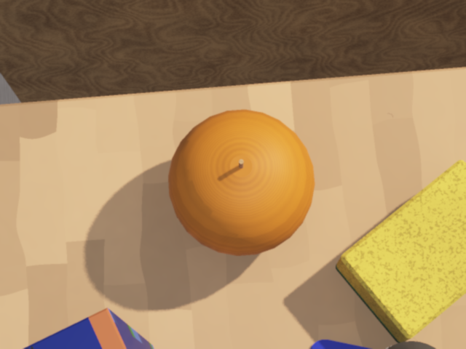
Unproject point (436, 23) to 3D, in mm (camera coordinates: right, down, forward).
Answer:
(196, -145, 984)

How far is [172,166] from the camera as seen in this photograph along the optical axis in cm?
56.7

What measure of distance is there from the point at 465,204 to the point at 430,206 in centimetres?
2.0

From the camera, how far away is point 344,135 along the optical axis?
62.6 centimetres

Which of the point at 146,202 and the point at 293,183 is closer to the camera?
the point at 293,183

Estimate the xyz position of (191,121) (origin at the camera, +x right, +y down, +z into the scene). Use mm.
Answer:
(-26, -33, 629)

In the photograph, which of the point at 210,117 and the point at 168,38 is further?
the point at 168,38

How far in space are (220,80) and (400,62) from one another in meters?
0.193

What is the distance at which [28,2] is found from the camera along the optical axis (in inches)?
33.84

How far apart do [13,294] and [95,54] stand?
1.407ft

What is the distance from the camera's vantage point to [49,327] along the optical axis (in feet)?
1.970

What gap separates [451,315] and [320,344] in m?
0.079

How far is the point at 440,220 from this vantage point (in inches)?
22.61

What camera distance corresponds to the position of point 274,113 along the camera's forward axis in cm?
63.0

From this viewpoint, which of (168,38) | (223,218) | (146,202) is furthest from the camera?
(168,38)

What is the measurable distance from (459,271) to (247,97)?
16.8 cm

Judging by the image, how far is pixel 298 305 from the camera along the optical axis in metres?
0.602

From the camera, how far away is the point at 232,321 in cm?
60.0

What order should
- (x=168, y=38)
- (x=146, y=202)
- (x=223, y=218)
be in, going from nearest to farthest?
(x=223, y=218)
(x=146, y=202)
(x=168, y=38)

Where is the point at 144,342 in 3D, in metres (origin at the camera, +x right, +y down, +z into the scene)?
(-0.046, 0.087, 0.528)

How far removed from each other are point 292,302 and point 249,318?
0.027m

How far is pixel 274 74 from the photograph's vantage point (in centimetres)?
109.1
